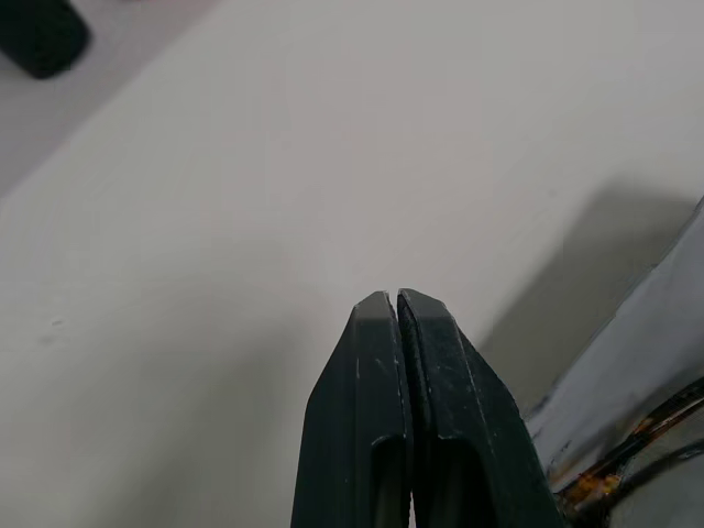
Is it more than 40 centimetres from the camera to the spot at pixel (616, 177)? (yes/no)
No.
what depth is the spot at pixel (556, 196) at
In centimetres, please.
Approximately 18.8 centimetres.
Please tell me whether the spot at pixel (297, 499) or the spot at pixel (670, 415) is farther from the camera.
The spot at pixel (670, 415).
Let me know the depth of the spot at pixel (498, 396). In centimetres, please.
Approximately 6.5 centimetres.
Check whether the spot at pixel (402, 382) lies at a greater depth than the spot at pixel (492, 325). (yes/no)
No.
